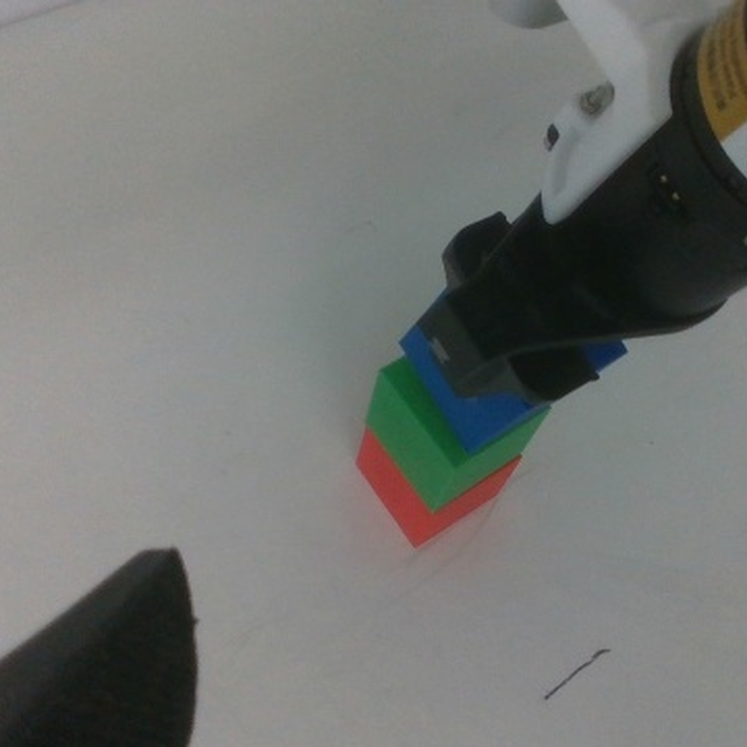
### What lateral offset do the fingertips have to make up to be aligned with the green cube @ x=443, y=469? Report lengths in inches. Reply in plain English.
The left-right offset of the green cube @ x=443, y=469 with respect to the end effector is 0.3in to the left.

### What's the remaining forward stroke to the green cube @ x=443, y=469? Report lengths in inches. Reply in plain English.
The gripper's remaining advance to be level with the green cube @ x=443, y=469 is 8.7in.

